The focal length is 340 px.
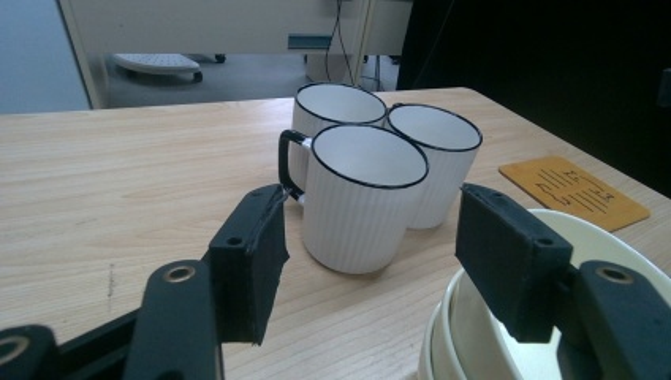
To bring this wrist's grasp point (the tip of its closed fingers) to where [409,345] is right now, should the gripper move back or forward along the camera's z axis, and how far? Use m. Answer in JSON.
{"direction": "forward", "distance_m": 0.127}

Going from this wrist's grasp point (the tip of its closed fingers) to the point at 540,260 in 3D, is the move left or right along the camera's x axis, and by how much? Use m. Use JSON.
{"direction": "right", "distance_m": 0.029}

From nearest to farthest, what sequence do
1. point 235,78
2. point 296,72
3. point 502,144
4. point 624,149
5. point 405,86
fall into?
point 502,144 → point 624,149 → point 405,86 → point 235,78 → point 296,72

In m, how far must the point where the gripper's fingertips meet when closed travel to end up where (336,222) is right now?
0.13

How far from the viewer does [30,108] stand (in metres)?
1.21

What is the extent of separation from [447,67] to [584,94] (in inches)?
22.06

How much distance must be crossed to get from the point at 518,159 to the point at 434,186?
10.50 inches

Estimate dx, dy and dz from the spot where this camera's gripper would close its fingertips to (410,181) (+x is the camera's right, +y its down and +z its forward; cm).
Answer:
(4.7, -1.4, 14.9)

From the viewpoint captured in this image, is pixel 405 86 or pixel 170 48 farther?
pixel 405 86

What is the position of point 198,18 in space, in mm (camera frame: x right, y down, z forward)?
(-523, -652, 1295)

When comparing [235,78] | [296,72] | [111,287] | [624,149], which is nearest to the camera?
[111,287]

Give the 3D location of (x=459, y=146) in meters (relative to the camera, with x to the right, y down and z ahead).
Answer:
(0.118, -0.042, 0.328)

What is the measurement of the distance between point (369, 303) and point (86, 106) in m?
1.48

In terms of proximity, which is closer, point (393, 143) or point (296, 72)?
point (393, 143)

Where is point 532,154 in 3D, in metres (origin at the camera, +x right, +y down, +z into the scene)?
(0.294, -0.053, 0.512)

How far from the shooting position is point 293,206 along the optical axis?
1.103ft

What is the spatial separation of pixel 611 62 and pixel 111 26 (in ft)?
5.39

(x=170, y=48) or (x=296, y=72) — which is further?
(x=296, y=72)

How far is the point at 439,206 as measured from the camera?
31.6 centimetres

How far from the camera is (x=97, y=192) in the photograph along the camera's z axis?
0.31 meters

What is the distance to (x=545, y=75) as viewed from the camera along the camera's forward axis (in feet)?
4.00

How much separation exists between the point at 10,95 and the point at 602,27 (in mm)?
1935

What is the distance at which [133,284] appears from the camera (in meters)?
0.24

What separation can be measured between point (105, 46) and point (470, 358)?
1.52 meters

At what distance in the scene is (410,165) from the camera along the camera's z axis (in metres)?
0.27

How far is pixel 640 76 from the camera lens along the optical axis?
0.98 m

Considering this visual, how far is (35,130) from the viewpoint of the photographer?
1.203 ft
